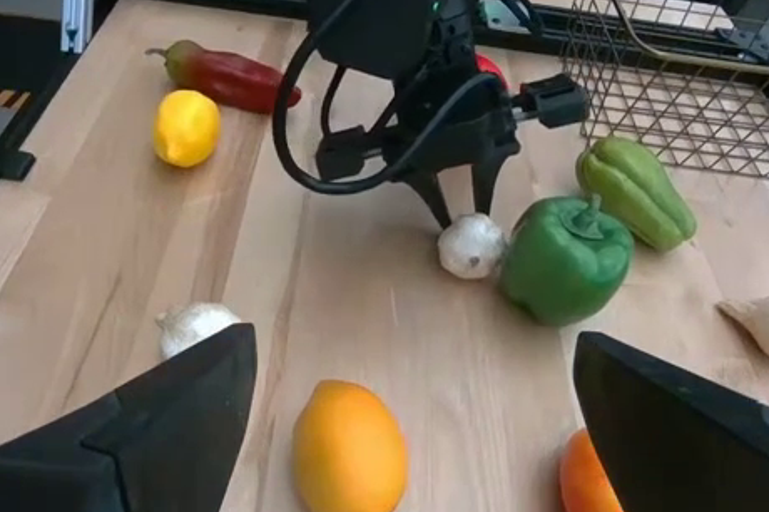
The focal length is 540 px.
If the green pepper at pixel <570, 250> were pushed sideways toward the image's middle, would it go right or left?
left
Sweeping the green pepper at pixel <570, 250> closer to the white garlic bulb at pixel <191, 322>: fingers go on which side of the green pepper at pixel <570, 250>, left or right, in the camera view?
right
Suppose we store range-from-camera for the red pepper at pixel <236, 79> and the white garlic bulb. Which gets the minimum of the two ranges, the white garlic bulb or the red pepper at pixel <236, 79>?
the white garlic bulb
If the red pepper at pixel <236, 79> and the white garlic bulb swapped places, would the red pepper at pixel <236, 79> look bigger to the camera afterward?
yes
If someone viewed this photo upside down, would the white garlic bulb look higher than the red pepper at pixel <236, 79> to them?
yes
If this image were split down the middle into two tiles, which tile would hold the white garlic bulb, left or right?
left
